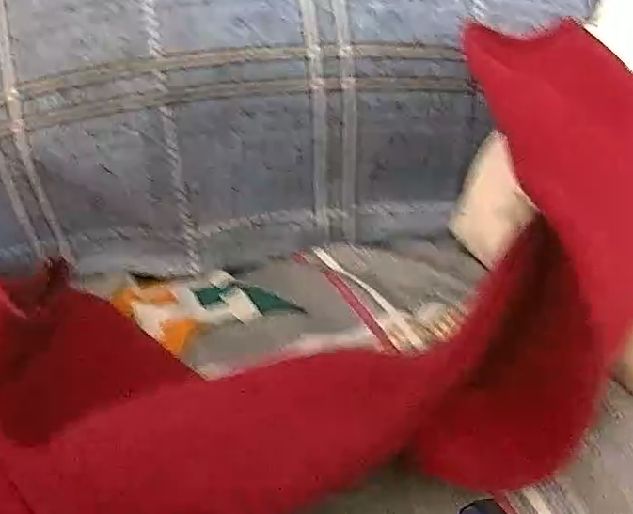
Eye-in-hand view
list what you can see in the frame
A large piece of red cloth, a blue plaid fabric backing, a grey fabric surface with stripes and an orange, white and green pattern, and a beige object partly hidden on the right.
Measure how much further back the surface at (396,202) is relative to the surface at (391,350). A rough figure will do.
7 cm.
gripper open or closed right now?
Can't tell, the jaws aren't clearly visible in this frame.
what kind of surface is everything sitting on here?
grey patterned fabric, maybe a couch
